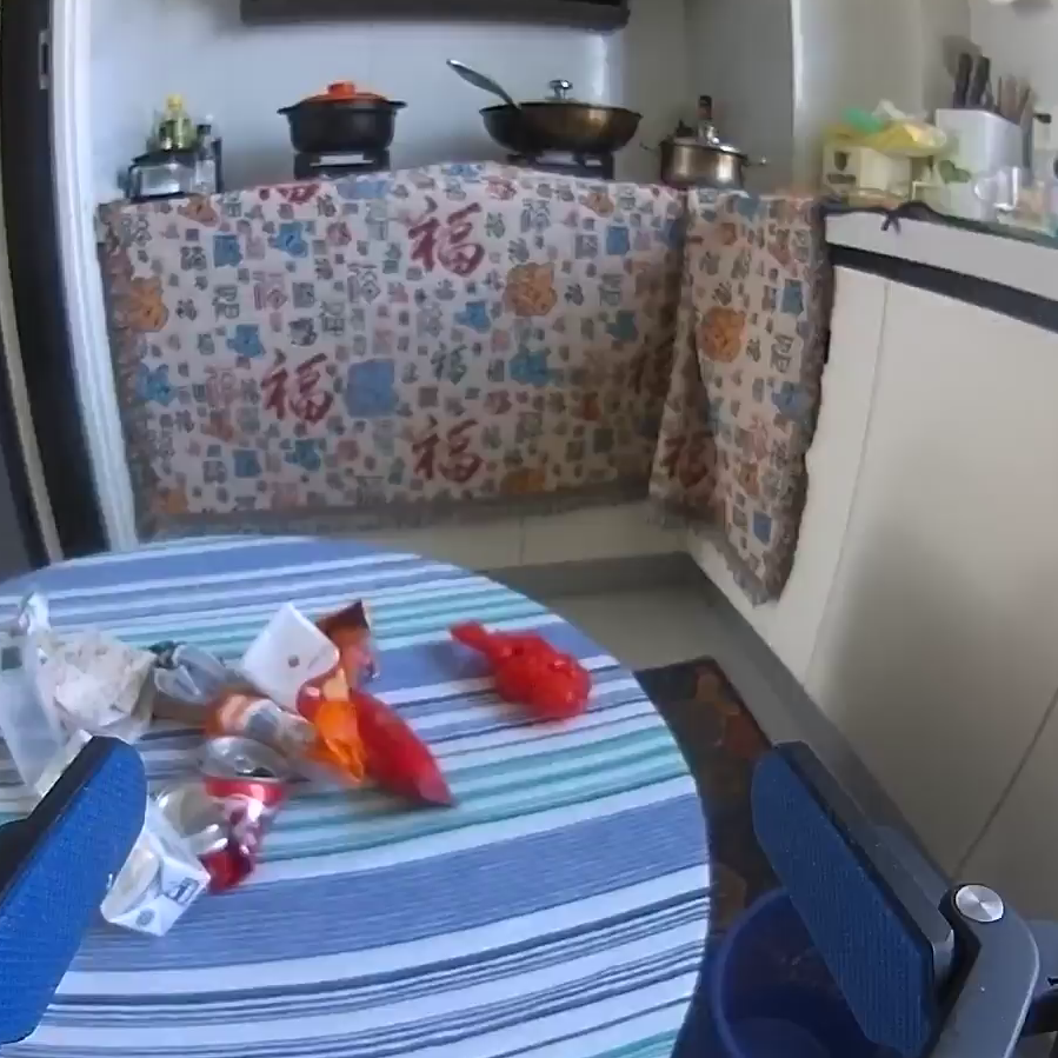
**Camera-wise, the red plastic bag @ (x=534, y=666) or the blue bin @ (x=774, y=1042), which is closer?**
the red plastic bag

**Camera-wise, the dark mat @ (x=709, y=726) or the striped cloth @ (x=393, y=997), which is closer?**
the striped cloth

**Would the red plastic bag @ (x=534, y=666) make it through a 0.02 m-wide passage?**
no

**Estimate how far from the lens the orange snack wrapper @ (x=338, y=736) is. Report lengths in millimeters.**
approx. 393 mm

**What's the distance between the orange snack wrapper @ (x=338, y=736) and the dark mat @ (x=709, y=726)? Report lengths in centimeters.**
approx. 89.9 cm

